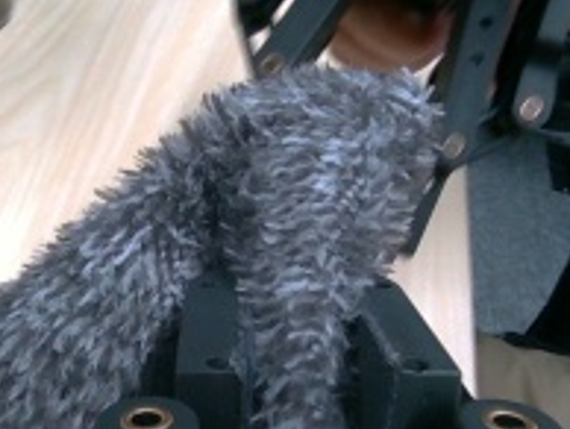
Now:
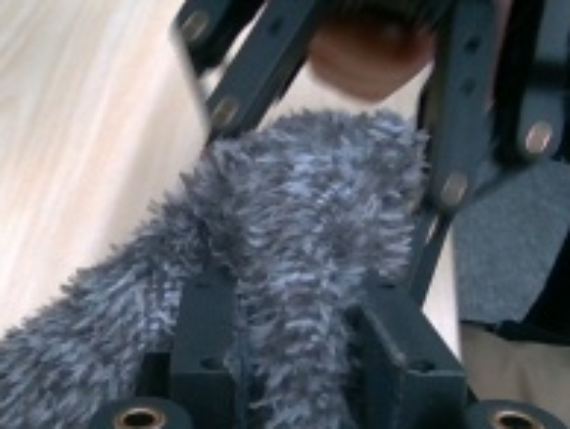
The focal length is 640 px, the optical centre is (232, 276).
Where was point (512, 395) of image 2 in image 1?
[514, 396]
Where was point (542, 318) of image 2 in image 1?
[541, 337]
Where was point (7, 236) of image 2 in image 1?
[47, 204]
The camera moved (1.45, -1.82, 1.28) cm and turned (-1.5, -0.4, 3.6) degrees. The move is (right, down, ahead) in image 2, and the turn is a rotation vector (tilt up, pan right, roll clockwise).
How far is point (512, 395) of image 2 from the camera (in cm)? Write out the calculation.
Same point in image 1: (514, 396)
Lens distortion: small
With the camera's turn undone = (514, 396) rotated by (1.5, 0.4, -3.6) degrees = (525, 361)
Parallax in y = 361 − 395 = -34 px
Pixels from centre = 361 − 276 = 85 px
Depth = (focal length × move down − pixels from centre × move ahead) / parallax = (640 × (-1.82) − 85 × 1.28) / (-34) = (-1164.8 − 108.8) / (-34) = -1273.6 / (-34) = 37.5 cm
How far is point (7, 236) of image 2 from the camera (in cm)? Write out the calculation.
Same point in image 1: (47, 204)
Lens distortion: small
With the camera's turn undone = (47, 204) rotated by (1.5, 0.4, -3.6) degrees = (47, 199)
Parallax in x = 47 − 7 = 40 px
Pixels from centre = 47 − 232 = -185 px
Depth = (focal length × move right − pixels from centre × move ahead) / parallax = (640 × 1.45 − (-185) × 1.28) / 40 = (928 − (-236.8)) / 40 = 1164.8 / 40 = 29.1 cm
